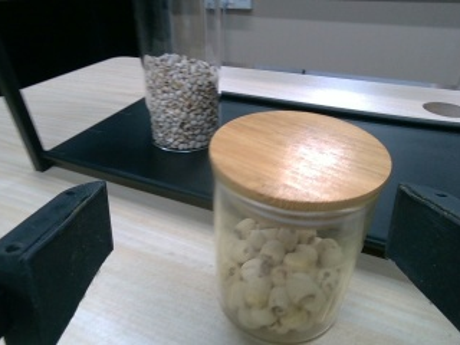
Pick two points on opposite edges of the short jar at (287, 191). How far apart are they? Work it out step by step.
True size: about 11.2 cm
Opposite edges: (237, 324), (317, 114)
Size in the image = sqrt((317 - 237)^2 + (324 - 114)^2) = 225 px
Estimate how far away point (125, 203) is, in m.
0.235
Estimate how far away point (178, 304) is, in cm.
16.4
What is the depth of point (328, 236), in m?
0.114
